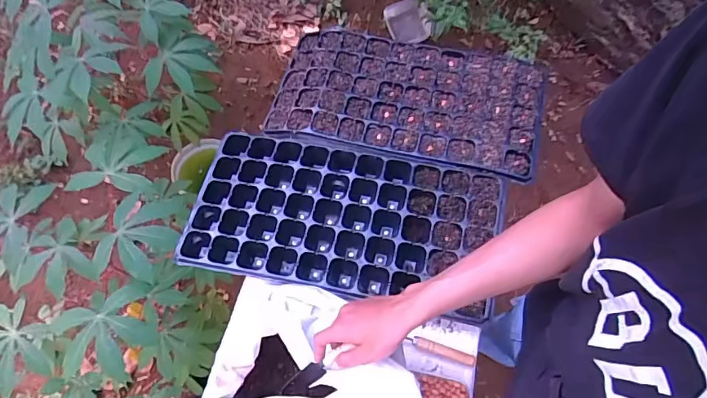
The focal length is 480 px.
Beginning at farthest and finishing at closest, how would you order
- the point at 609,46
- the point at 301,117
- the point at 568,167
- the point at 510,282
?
the point at 609,46
the point at 568,167
the point at 301,117
the point at 510,282

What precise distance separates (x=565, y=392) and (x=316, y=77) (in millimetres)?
734

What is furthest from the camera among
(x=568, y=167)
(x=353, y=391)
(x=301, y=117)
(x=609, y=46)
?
(x=609, y=46)

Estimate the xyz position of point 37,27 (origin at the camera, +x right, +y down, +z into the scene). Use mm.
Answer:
(-739, -401, 1132)

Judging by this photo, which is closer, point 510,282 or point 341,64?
point 510,282

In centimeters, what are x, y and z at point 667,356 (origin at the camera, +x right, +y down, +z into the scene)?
(18.3, 9.2, 27.7)

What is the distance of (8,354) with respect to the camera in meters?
0.973

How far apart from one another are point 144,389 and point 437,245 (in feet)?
3.101

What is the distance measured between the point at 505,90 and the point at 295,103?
42.2cm

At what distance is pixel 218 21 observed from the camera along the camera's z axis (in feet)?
6.770

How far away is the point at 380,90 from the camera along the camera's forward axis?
3.186 ft

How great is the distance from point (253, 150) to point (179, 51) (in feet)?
1.601

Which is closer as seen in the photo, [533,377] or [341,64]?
[533,377]

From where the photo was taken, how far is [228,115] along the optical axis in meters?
1.784

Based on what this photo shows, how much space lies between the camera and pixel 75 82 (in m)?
1.071

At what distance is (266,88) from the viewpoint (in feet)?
6.363

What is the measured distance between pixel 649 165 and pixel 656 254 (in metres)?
0.057

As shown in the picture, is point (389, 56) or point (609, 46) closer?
point (389, 56)

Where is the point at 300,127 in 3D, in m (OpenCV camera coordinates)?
(-0.103, -0.138, 0.934)

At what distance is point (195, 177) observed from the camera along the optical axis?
1511mm

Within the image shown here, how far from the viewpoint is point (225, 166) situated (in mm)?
906

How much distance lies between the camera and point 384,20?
6.789 feet

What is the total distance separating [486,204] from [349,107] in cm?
32.6
